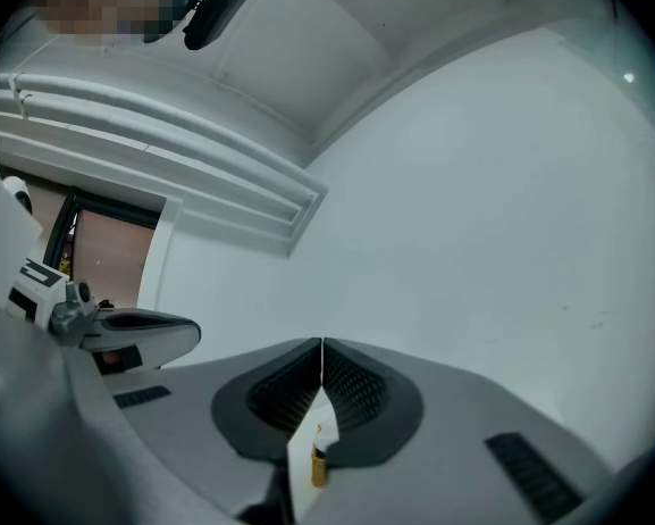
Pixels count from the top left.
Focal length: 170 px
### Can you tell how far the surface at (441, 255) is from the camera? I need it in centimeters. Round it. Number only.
56

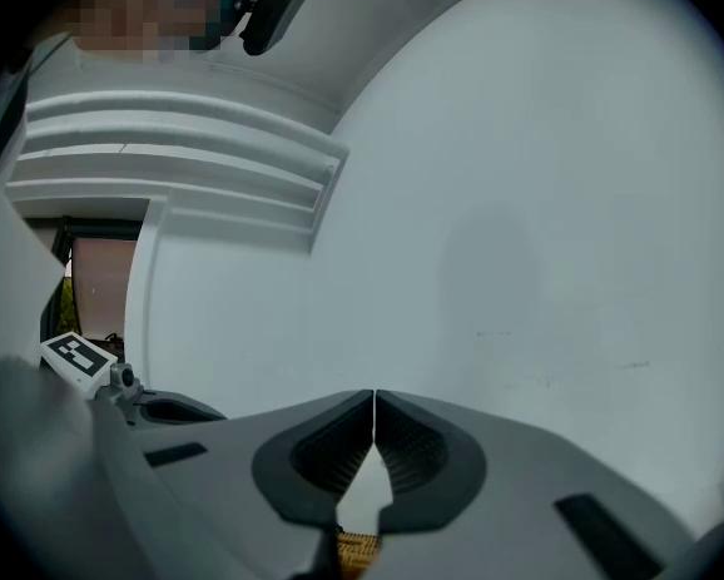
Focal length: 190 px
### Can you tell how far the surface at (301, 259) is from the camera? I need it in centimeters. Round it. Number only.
100

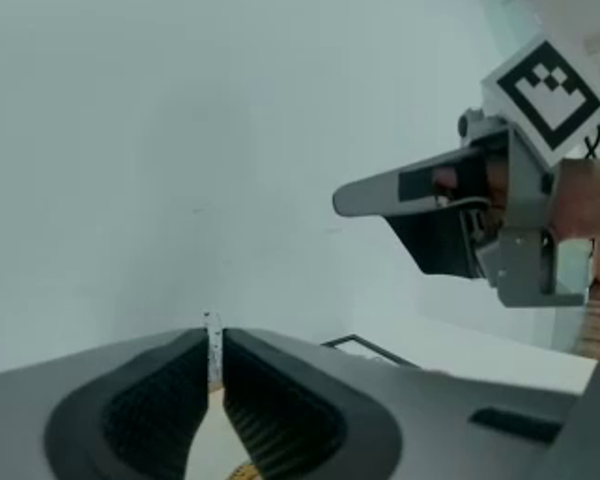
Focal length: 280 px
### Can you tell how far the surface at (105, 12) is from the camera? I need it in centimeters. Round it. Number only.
33

